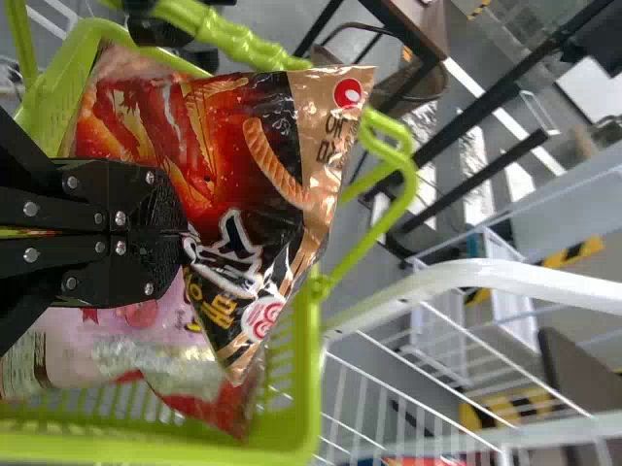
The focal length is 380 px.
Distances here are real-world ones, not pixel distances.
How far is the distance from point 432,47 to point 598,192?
132.5 cm

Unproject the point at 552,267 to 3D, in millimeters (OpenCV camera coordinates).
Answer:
(1113, 173, 1783)

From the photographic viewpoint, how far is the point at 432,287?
0.260m

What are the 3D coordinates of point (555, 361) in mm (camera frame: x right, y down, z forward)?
(619, 339, 978)

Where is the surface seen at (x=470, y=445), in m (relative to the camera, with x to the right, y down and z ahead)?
(0.174, 0.240, 0.424)

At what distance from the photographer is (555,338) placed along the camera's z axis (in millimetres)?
1051

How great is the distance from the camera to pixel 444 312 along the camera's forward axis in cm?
197.4

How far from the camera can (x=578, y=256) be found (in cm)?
169.7

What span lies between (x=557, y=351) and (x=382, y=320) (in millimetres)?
959

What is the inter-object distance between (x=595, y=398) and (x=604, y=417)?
0.828m

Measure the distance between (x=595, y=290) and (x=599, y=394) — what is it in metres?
1.056

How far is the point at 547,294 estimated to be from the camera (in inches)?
9.49

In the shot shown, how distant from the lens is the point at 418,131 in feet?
9.874

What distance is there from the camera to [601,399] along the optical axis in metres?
1.005

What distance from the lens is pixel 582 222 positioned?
5.814 ft

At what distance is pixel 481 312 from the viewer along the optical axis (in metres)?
1.973
